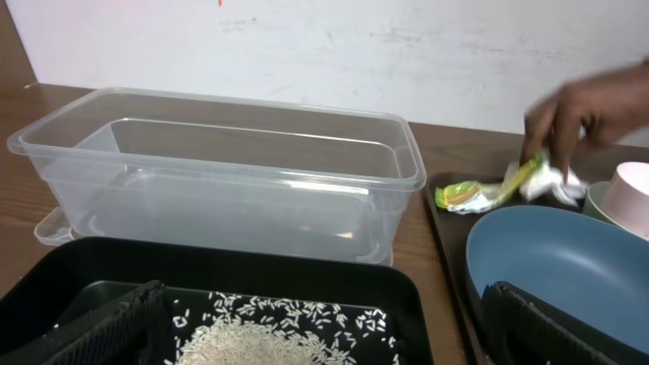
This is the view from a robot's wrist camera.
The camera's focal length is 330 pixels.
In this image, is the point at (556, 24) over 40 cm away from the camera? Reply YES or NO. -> YES
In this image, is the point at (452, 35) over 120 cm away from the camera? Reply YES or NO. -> NO
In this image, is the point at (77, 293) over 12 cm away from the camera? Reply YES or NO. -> YES
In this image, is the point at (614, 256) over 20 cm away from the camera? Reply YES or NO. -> YES
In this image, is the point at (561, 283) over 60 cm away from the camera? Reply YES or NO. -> NO
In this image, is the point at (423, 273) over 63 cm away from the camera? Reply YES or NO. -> NO
